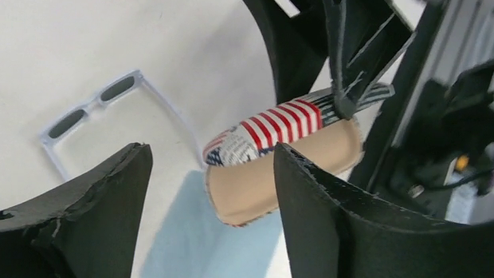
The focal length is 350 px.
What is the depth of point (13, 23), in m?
0.492
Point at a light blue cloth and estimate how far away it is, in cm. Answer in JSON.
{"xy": [209, 257], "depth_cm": 40.1}
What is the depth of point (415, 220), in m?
0.070
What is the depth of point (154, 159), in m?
0.437
